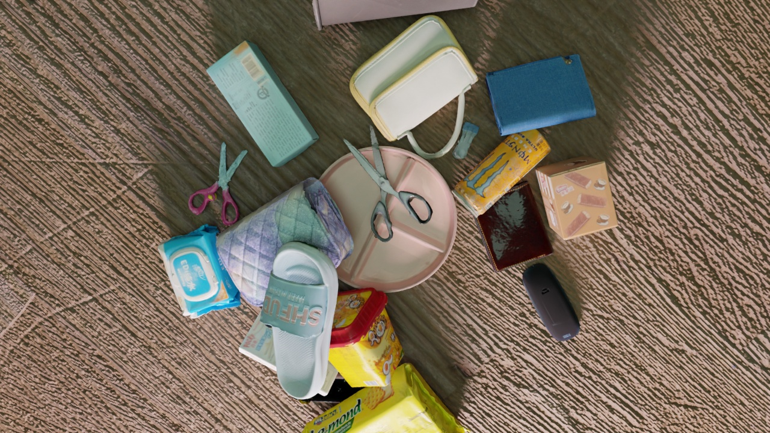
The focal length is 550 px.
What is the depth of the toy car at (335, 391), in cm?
91.2
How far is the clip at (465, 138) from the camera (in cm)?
82.2
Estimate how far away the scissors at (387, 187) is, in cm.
82.1
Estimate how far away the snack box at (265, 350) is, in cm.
88.1
